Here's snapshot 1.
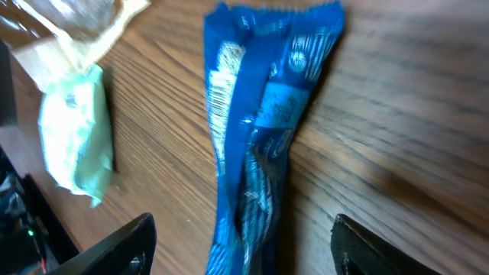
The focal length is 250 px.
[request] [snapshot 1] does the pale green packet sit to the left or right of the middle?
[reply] Left
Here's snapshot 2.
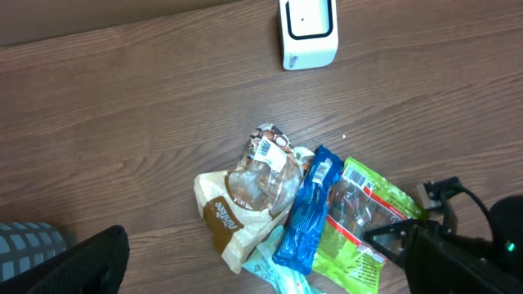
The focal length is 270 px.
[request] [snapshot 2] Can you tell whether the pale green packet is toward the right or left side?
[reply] Right
